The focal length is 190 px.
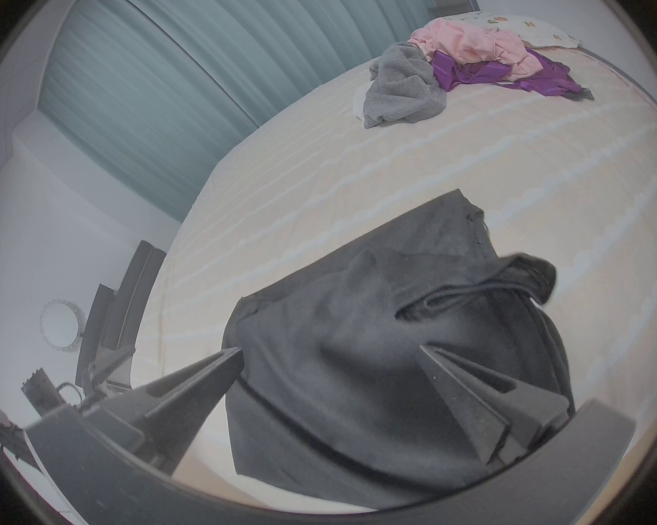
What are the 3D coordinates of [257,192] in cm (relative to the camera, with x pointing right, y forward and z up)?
(-16.7, 41.6, 16.6)

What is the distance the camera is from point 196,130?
3.741 feet

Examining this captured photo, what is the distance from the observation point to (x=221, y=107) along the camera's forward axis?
1.04 m

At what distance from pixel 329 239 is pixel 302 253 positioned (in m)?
0.04

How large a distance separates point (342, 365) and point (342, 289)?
0.06 m

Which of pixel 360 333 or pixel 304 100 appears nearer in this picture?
pixel 360 333

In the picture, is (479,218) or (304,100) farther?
(304,100)

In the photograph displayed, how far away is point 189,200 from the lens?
1735 millimetres

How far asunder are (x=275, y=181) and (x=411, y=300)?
375mm

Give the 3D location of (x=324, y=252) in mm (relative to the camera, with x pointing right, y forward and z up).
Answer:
(-5, 220, 11)

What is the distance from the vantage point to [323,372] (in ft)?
0.46

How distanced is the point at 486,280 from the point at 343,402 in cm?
13.5

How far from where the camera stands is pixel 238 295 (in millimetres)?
271

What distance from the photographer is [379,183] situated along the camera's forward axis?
224 millimetres

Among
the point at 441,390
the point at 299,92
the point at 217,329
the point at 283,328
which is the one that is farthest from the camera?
the point at 299,92

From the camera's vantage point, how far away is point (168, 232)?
1.84m

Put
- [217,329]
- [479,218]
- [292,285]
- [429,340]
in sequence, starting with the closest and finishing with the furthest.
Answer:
1. [429,340]
2. [479,218]
3. [292,285]
4. [217,329]

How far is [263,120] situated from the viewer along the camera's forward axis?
1181mm

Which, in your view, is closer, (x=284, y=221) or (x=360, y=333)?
(x=360, y=333)

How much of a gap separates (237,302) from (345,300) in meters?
0.19

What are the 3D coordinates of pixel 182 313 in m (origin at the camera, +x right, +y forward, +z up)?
(-0.339, 0.365, -0.119)

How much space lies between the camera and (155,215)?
1710 millimetres

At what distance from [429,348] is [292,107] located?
1173 millimetres
